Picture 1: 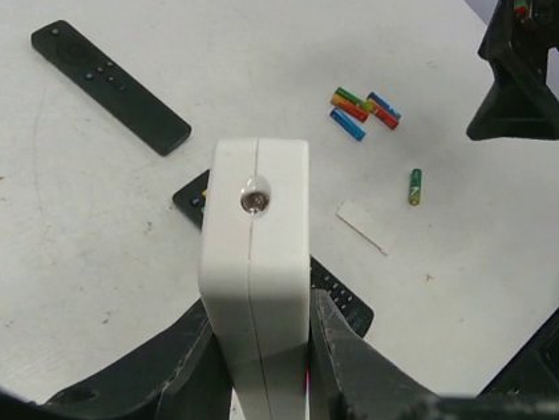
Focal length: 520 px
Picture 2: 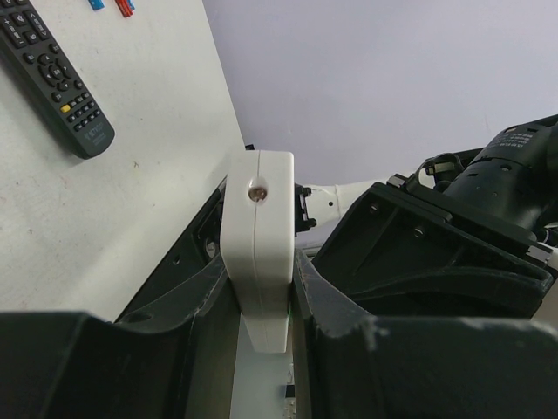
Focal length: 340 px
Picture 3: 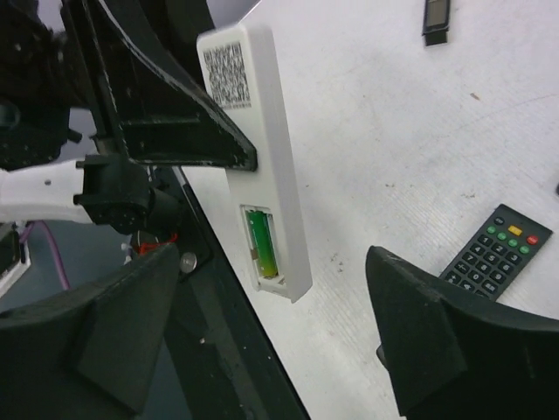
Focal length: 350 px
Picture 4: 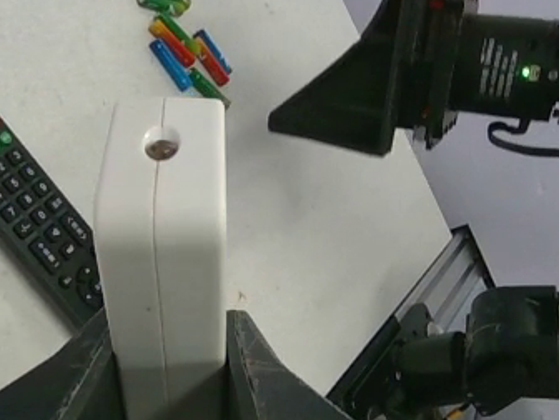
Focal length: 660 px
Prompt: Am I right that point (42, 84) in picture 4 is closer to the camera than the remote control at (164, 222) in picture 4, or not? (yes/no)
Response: no

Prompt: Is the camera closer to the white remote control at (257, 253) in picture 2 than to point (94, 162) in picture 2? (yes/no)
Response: yes

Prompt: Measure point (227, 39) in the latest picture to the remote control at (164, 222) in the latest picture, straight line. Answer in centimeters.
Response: I get 50.6 cm.

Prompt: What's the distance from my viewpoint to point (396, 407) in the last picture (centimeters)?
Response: Depth: 56.9 cm.

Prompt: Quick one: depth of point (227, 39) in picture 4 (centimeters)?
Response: The depth is 57.3 cm.

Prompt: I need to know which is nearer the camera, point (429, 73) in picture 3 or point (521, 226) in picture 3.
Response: It's point (521, 226) in picture 3.

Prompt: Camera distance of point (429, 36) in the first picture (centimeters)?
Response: Roughly 70.9 cm from the viewpoint.

